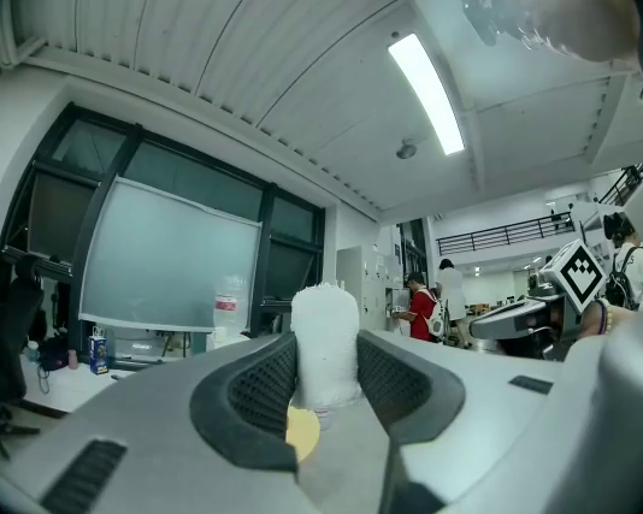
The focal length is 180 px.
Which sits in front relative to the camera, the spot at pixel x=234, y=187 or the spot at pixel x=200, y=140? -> Of the spot at pixel x=200, y=140 and the spot at pixel x=234, y=187, the one nearer the lens is the spot at pixel x=200, y=140.
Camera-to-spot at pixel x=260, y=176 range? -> The picture puts the spot at pixel x=260, y=176 at a depth of 2.05 metres.
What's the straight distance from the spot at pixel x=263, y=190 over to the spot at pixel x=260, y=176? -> From the spot at pixel x=263, y=190 to the spot at pixel x=260, y=176 it is 0.22 metres.
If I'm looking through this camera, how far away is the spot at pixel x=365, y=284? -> From the look of it, the spot at pixel x=365, y=284 is 2.10 metres from the camera.
